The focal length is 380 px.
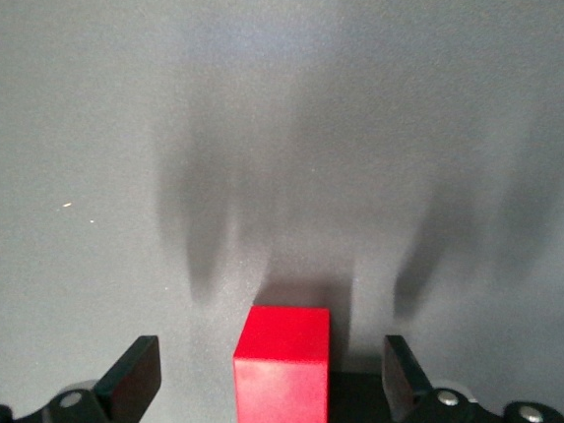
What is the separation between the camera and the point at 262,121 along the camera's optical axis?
14.1 centimetres

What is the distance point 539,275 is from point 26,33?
0.702ft

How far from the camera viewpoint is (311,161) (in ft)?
0.469

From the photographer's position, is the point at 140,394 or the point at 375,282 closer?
the point at 140,394

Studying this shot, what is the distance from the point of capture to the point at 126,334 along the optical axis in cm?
17.4

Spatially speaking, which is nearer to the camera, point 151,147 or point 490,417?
point 490,417

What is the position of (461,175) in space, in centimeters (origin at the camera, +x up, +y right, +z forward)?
(1.3, 6.6, 13.8)

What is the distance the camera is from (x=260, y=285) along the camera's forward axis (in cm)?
16.0

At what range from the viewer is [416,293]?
0.153 m

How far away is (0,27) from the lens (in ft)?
0.460

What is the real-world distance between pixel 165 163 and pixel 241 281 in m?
0.057

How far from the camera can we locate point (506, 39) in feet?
0.408

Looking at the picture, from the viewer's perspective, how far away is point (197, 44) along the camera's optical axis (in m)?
0.136

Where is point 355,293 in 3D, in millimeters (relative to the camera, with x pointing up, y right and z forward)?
(-34, 30, 156)

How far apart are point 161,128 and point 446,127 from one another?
10.5cm

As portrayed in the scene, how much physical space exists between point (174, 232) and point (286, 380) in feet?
0.238

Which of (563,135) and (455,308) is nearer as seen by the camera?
(563,135)

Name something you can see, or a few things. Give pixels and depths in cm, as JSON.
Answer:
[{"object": "red cube", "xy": [282, 370], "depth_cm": 13.1}]
